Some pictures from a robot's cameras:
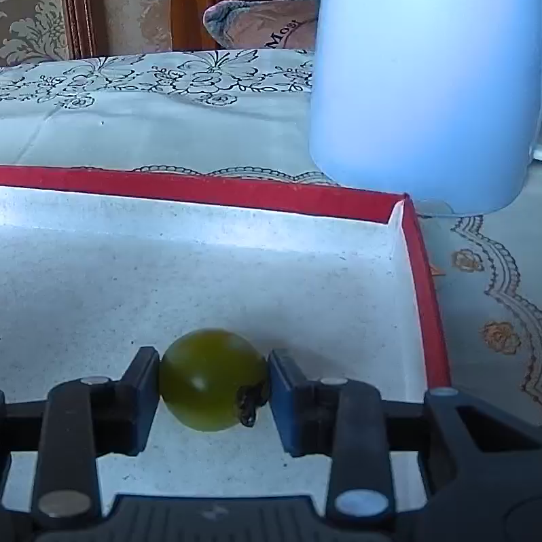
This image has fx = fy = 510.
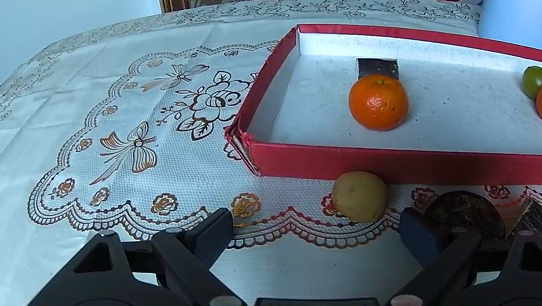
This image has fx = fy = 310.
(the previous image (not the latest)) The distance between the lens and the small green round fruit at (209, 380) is 127 mm.
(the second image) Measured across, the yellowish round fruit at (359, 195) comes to 30 mm.
